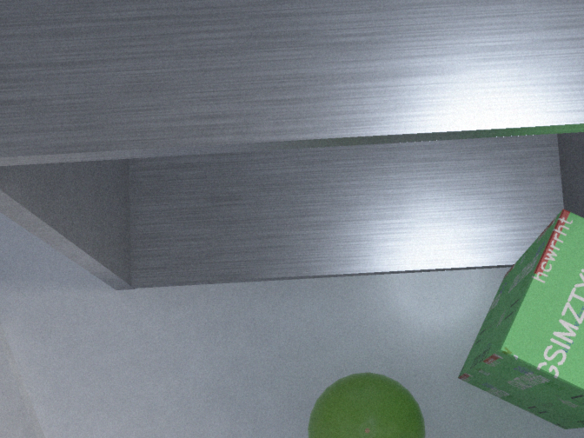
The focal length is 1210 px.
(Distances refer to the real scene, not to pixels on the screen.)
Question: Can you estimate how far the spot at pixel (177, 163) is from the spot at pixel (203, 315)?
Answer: 9.3 cm.

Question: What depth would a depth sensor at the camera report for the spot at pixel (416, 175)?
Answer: 72.3 cm.

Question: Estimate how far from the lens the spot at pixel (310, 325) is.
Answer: 72.1 cm.

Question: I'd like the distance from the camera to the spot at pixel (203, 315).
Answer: 72.5 cm.

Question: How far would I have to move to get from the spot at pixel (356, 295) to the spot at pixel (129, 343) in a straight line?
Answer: 13.9 cm.

